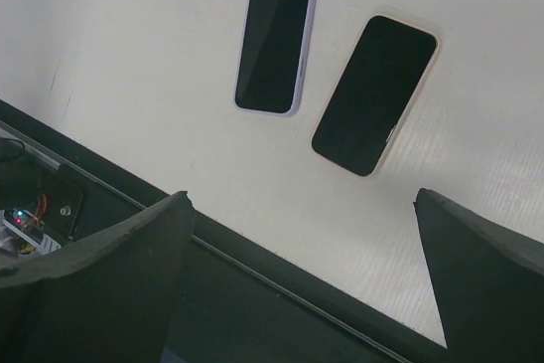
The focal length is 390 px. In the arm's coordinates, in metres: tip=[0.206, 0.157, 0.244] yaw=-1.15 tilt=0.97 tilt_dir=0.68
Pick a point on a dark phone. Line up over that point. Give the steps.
Dark phone: at (391, 56)
Spot straight below the gripper: (392, 178)
Offset right in the image ~ 0.002 m
Offset up in the image ~ 0.114 m
Image right, in the arm's axes = (cos(yaw), sin(yaw)) = (cos(-1.15), sin(-1.15)) = (0.408, -0.913)
Image up, in the arm's axes = (-sin(yaw), cos(yaw)) = (0.913, 0.408)
Move = offset right * image right + offset up * image up = 0.002 * (0.408, -0.913) + 0.114 * (0.913, 0.408) = (0.105, 0.045) m
Target = tip + move = (0.206, 0.157) + (0.105, 0.045) = (0.311, 0.202) m
Length of the move = sqrt(0.105**2 + 0.045**2) = 0.114 m
Lined up to begin with (within 0.02 m)? 0.114 >= 0.02, so no
